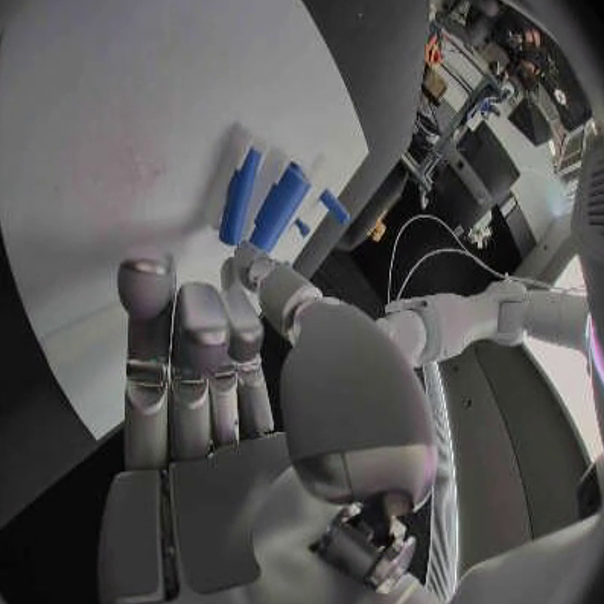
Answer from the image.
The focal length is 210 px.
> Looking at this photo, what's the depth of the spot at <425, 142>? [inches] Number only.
67.4
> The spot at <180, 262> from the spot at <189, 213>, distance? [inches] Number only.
1.4
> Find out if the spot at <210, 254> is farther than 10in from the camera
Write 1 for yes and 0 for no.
0
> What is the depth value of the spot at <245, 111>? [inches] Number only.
3.8
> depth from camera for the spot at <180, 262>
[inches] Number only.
5.4
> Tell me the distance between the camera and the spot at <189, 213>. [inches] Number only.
4.6
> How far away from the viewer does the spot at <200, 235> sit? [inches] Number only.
5.4
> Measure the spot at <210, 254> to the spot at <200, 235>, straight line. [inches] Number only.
1.1
